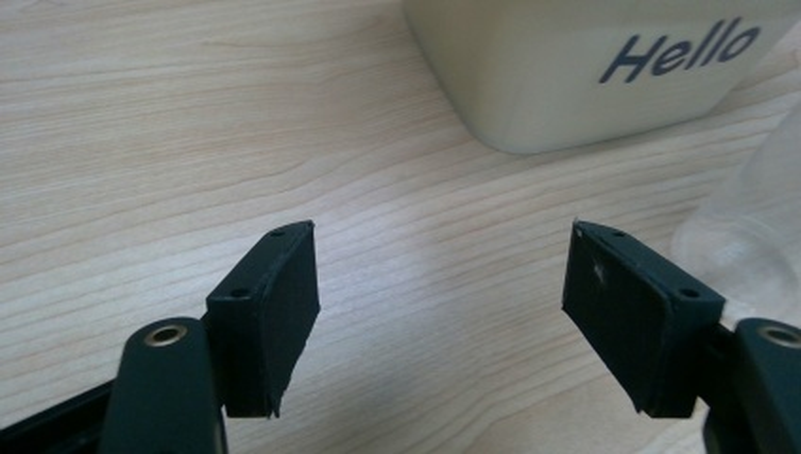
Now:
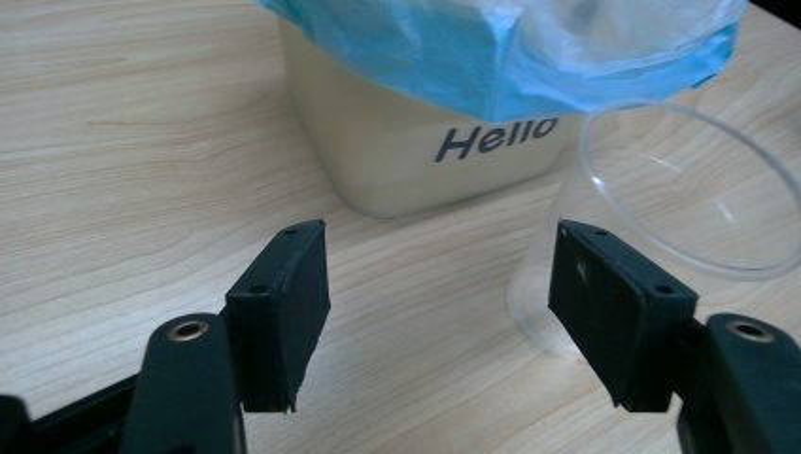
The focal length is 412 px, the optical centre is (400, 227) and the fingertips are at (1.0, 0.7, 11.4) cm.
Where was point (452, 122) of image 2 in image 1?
[638, 24]
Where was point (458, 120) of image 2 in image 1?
[647, 22]
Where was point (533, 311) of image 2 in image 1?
[713, 268]
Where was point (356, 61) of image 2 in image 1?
out of view
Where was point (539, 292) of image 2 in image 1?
[712, 249]
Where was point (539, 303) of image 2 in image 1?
[714, 261]
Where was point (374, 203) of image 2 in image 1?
[512, 135]
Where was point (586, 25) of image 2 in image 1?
out of view
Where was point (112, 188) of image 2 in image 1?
[228, 108]
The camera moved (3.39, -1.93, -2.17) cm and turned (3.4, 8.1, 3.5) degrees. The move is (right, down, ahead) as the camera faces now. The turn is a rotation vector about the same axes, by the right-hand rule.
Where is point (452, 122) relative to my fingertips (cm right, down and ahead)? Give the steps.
Same point in image 1: (638, 24)
Lens distortion: small
With the camera's turn undone = (638, 24) rotated by (-3.4, -8.1, -3.5) degrees = (550, 54)
Parallax in x = 550 − 452 = 98 px
Pixels from centre = 550 − 400 = 150 px
Depth = (focal length × move right − pixels from centre × move ahead) / parallax = (412 × 3.39 − 150 × (-2.17)) / 98 = (1396.68 − (-325.5)) / 98 = 1722.18 / 98 = 17.6 cm
Right of the camera = (x − centre x) × depth / focal length = (452 − 400) × 17.6 / 412 = 2.2 cm
Down from the camera = (y − centre y) × depth / focal length = (122 − 227) × 17.6 / 412 = -4.5 cm
Offset = (right, down, depth) − fingertips = (2.2, -4.5, 17.6) − (1.0, 0.7, 11.4) = (1.2, -5.2, 6.2) cm
Between the fingers? no
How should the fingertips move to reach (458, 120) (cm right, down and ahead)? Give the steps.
Same point in image 1: (647, 22)
Lens distortion: small
With the camera's turn undone = (647, 22) rotated by (-3.4, -8.1, -3.5) degrees = (558, 52)
Parallax in x = 558 − 458 = 100 px
Pixels from centre = 558 − 400 = 158 px
Depth = (focal length × move right − pixels from centre × move ahead) / parallax = (412 × 3.39 − 158 × (-2.17)) / 100 = (1396.68 − (-342.86)) / 100 = 1739.54 / 100 = 17.4 cm
Right of the camera = (x − centre x) × depth / focal length = (458 − 400) × 17.4 / 412 = 2.4 cm
Down from the camera = (y − centre y) × depth / focal length = (120 − 227) × 17.4 / 412 = -4.5 cm
Offset = (right, down, depth) − fingertips = (2.4, -4.5, 17.4) − (1.0, 0.7, 11.4) = (1.4, -5.2, 6.0) cm
Between the fingers? no
